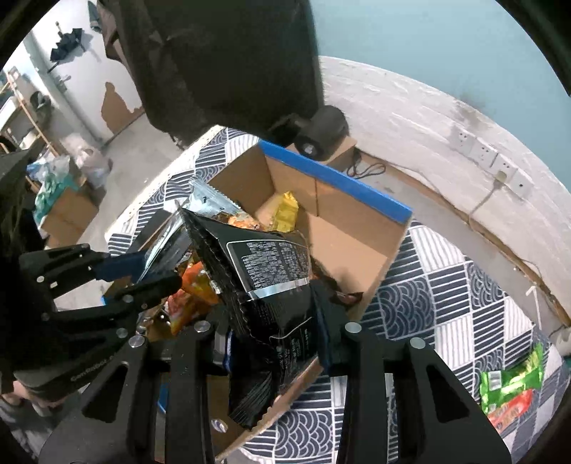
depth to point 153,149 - 129.4 centimetres.
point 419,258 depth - 25.6 centimetres.
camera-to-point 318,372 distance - 13.4 centimetres.
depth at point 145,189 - 44.2 centimetres.
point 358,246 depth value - 29.5 centimetres.
